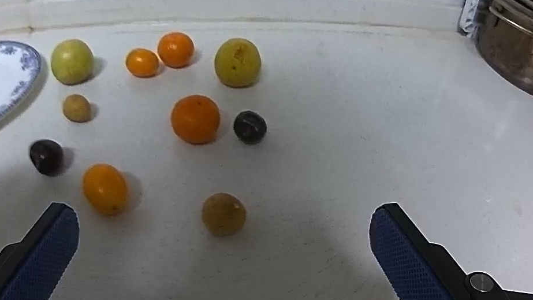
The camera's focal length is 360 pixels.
<question>To put the yellow-green apple at pixel x=237, y=62 on the opposite side of the green apple at pixel x=71, y=60 in the camera's view, should it be moved left or right?
a) right b) left</question>
<answer>b</answer>
<question>Which way does the yellow-green apple at pixel x=237, y=62 slide in the picture if it's pulled away from the green apple at pixel x=71, y=60, left or right?
a) left b) right</question>
<answer>b</answer>
<question>To get rid of the part of the steel pot at pixel x=528, y=54 with a single half-width crop, which side should I cut away, left or right?
a) left b) right</question>
<answer>b</answer>
